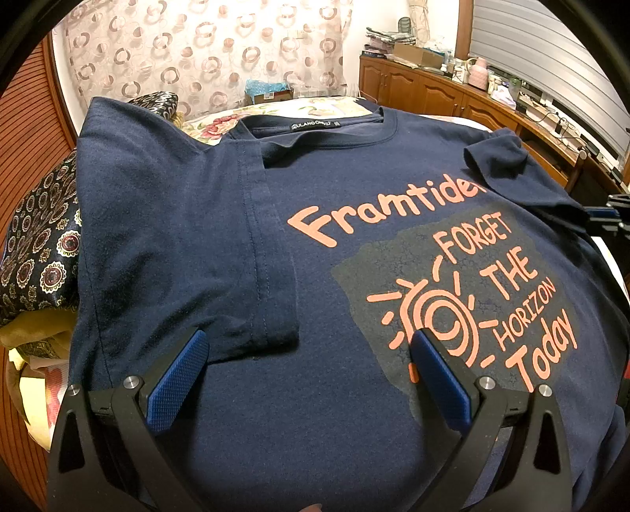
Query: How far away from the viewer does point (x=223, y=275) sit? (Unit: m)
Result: 0.115m.
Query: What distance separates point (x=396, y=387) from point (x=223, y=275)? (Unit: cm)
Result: I'd say 9.6cm.
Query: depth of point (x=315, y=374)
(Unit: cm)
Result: About 9.4cm.
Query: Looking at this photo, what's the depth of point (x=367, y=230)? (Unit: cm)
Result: It's about 14.3cm away.
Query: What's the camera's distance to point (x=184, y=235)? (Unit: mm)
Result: The depth is 126mm.
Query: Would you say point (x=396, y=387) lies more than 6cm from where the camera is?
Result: Yes.
